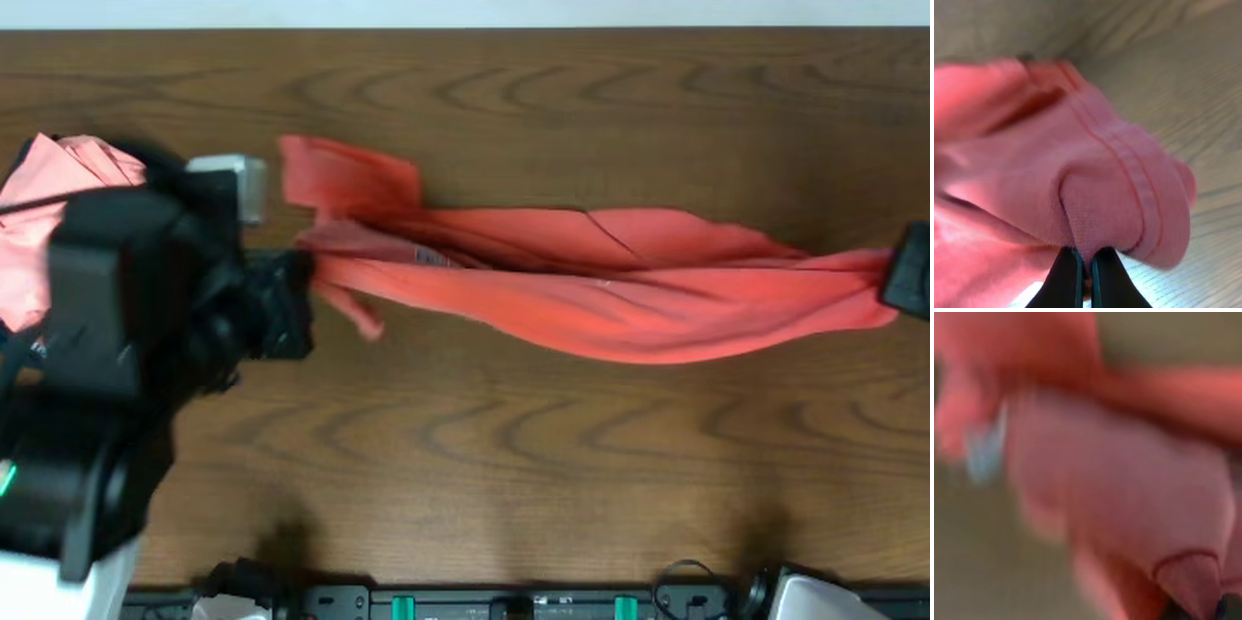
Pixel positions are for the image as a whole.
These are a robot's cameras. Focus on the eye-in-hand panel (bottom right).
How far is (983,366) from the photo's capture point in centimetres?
47.1

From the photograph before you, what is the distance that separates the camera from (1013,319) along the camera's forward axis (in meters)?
0.489

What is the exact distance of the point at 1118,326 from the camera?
51.3 centimetres

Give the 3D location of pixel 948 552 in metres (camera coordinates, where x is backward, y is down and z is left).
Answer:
(-0.437, 0.063, 0.100)

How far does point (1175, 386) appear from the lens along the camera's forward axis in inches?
19.34

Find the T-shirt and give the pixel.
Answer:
[1135,468]

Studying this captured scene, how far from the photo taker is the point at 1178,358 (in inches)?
20.24

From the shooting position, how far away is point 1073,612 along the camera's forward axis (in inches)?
17.19

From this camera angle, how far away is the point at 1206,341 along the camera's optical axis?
523 millimetres

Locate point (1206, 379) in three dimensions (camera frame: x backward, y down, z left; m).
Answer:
(-0.499, -0.081, -0.111)

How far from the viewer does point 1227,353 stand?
1.719ft

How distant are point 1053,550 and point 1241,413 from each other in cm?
20.5

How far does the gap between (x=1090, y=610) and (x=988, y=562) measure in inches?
3.37

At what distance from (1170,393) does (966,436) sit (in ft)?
0.575
